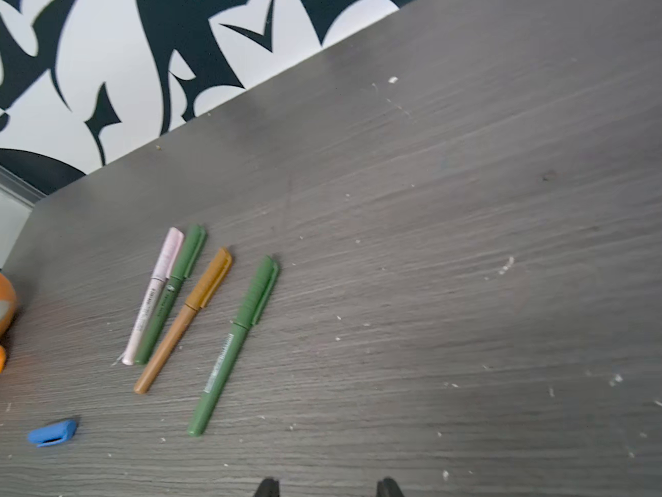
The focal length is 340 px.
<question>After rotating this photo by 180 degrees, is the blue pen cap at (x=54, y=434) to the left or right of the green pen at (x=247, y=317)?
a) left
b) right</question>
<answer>b</answer>
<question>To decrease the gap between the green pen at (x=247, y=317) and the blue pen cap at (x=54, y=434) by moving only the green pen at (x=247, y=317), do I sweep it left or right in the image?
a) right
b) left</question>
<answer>b</answer>
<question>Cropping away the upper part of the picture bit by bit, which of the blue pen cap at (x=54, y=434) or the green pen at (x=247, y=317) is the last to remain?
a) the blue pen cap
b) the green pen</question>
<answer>a</answer>
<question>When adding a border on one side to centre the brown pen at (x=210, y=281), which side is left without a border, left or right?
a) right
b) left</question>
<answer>a</answer>
